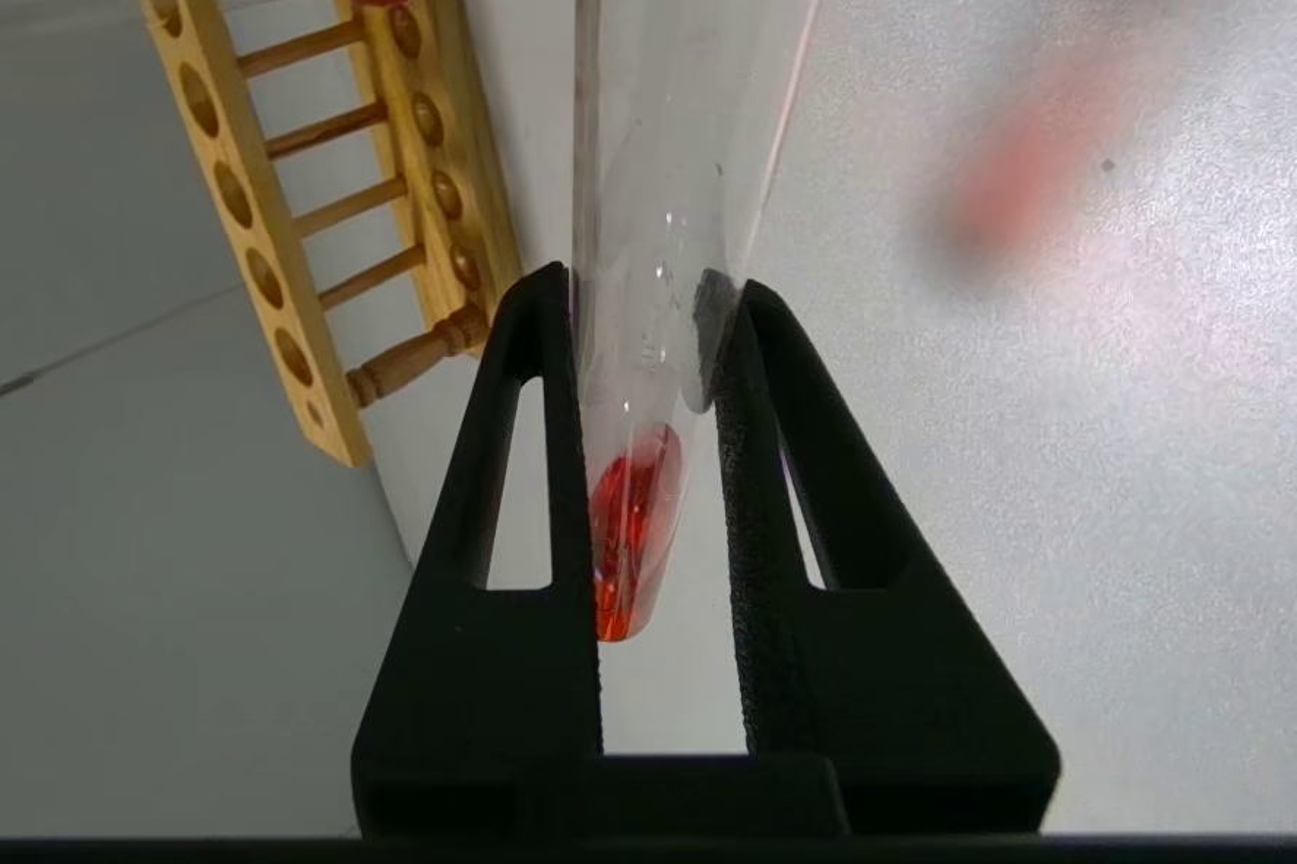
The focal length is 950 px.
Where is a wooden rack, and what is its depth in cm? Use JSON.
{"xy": [418, 114], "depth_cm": 33.8}
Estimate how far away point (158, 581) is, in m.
0.545
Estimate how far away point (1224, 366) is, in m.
0.173
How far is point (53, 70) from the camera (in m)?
0.440
